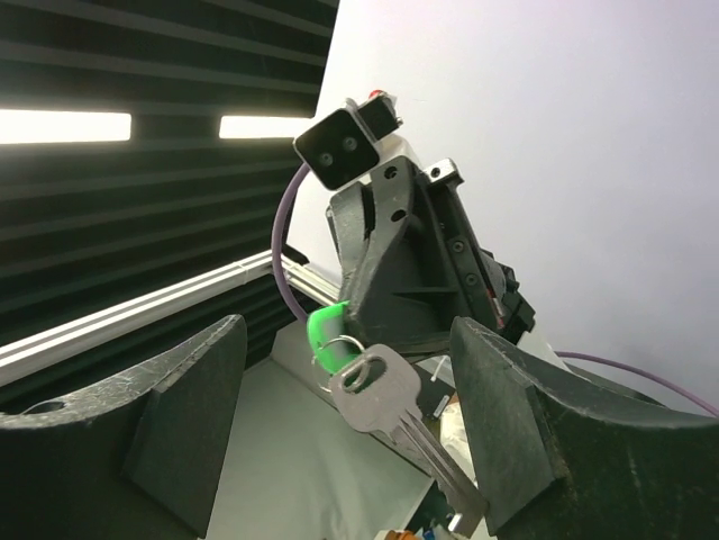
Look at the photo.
[request] Locate the silver key and estimate the distance from the camera (millimetres).
[reply] (396, 396), 130 millimeters
[request] Find the distance between the tag at pixel (326, 334) and the camera. Give it in millimetres.
[reply] 141 millimeters
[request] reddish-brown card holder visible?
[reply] no
